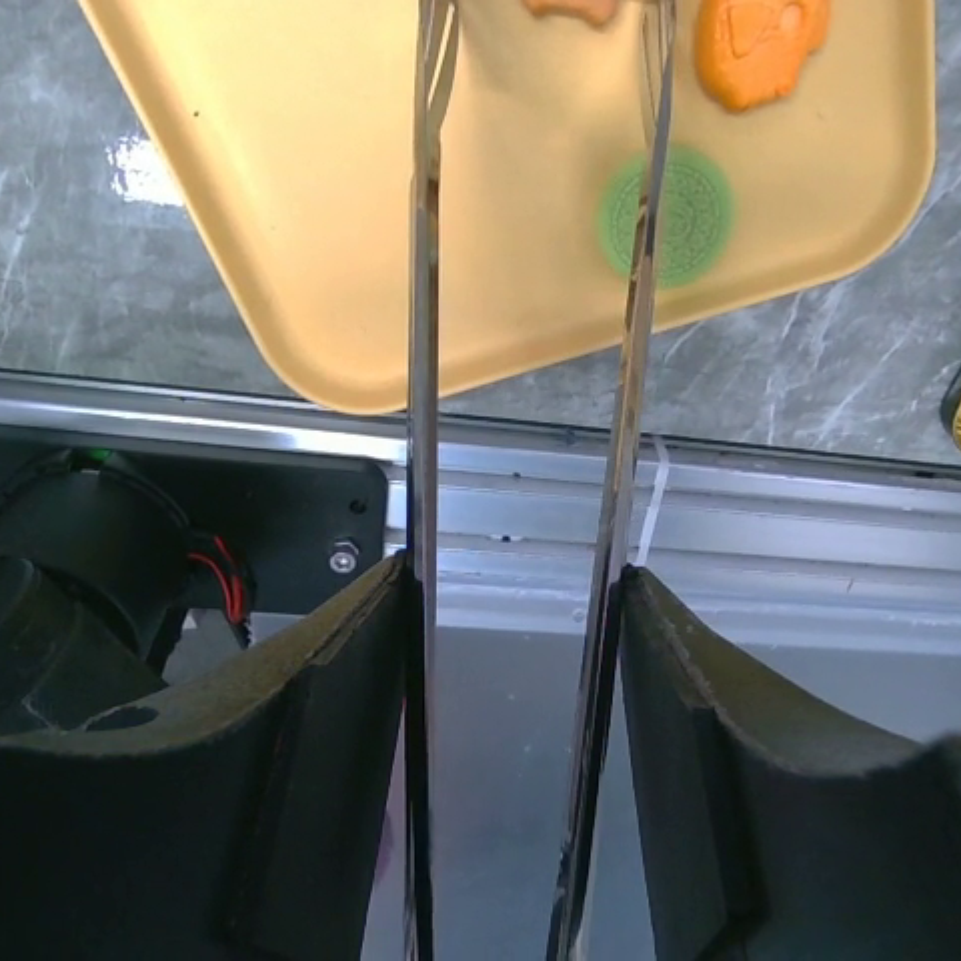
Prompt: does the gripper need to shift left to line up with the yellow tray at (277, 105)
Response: Yep

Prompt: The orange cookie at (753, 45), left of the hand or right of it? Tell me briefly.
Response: Right, I think.

